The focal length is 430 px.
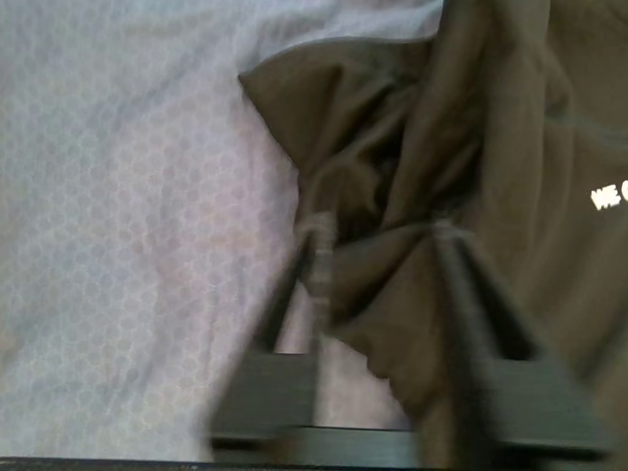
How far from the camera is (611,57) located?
17.0cm

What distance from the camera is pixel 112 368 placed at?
192 mm

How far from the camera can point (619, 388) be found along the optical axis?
181 mm

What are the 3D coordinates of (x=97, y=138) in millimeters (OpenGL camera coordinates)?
(-93, 42, -191)

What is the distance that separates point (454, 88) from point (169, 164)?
4.75 inches

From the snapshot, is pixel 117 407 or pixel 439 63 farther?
pixel 117 407

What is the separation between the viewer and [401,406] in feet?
0.57

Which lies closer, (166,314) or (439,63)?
(439,63)

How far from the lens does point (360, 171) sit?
160 mm

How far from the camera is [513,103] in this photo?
0.466 feet

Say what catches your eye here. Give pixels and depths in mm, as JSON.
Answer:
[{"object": "blue-grey sheet", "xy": [122, 228], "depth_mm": 190}]

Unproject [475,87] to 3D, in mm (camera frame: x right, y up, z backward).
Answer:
(59, 54, -152)

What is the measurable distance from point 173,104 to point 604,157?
18.7cm

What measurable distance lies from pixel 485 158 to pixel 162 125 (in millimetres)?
133

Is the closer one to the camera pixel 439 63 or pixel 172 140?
pixel 439 63

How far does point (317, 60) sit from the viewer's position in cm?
16.5

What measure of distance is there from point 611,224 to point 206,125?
0.602 feet

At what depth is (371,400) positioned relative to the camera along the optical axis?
19.1 cm
